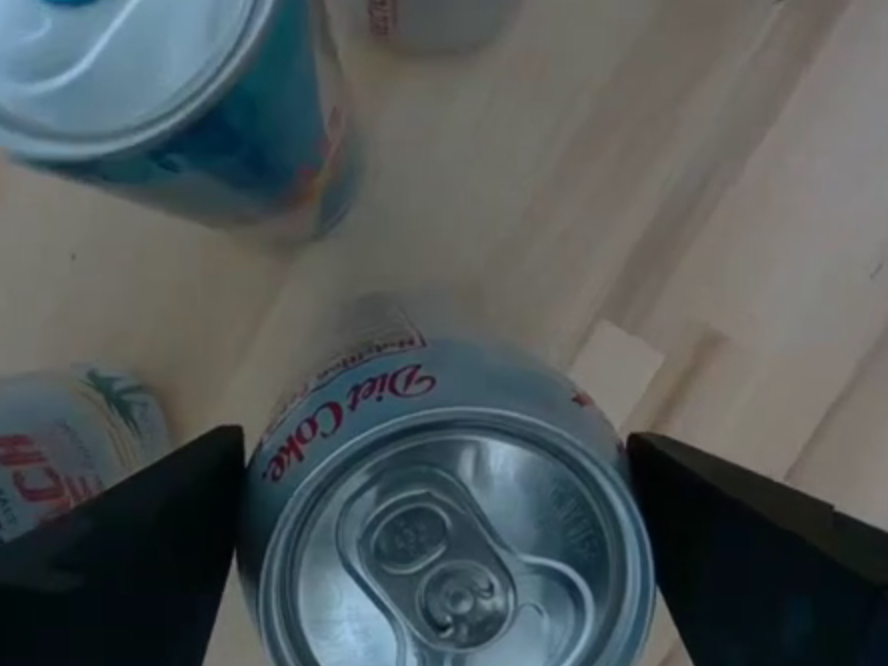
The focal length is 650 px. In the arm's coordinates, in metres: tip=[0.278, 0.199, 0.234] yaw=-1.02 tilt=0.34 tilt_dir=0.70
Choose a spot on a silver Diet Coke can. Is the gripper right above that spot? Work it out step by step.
Silver Diet Coke can: pixel (447, 523)
Where the gripper would land: (453, 465)
Error right in the picture ~ -0.001 m
Error up in the picture ~ -0.004 m
Picture right, in the arm's axes = (cos(yaw), sin(yaw)) = (cos(-1.02), sin(-1.02)) = (0.523, -0.852)
Picture up, in the arm's axes = (-sin(yaw), cos(yaw)) = (0.852, 0.523)
Move = error right * picture right + error up * picture up = -0.001 * (0.523, -0.852) + (-0.004) * (0.852, 0.523) = (-0.004, -0.001) m
Goal = tip + move = (0.278, 0.199) + (-0.004, -0.001) = (0.274, 0.198) m
Length of the move = sqrt((-0.004)**2 + (-0.001)**2) = 0.004 m
Lined up (within 0.02 m)? 0.004 < 0.02, so yes
